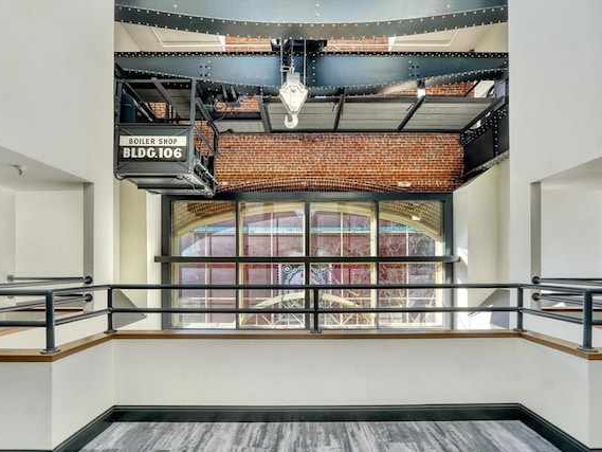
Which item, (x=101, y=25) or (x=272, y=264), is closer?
(x=101, y=25)

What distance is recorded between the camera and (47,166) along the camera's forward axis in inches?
116

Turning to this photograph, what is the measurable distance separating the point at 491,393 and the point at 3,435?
3513 mm

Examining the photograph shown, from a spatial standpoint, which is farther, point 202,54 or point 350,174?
point 350,174

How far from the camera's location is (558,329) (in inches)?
145

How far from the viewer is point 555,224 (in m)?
4.73

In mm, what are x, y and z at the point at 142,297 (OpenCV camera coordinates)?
(-2412, 1095, 5479)

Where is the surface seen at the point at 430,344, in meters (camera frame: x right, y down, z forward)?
(1.07, 0.98, 2.93)

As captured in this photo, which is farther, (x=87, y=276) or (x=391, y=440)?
(x=87, y=276)

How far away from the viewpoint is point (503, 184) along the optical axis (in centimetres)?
527

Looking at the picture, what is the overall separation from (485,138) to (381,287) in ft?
11.3

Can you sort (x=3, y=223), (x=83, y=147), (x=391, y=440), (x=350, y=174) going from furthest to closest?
1. (x=350, y=174)
2. (x=3, y=223)
3. (x=83, y=147)
4. (x=391, y=440)

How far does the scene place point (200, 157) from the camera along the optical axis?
15.5 ft

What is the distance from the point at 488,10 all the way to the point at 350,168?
3204 mm

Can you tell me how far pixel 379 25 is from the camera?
3.34 metres

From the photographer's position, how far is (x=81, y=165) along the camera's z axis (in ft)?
10.8

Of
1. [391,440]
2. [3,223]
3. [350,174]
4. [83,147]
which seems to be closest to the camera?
[391,440]

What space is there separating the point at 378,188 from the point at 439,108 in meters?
1.88

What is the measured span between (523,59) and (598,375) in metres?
2.81

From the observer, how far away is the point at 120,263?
563 cm

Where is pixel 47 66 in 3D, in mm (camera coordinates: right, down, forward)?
(-1982, -1248, 2825)

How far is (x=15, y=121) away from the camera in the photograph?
2.54m

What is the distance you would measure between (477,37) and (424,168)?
7.14 ft
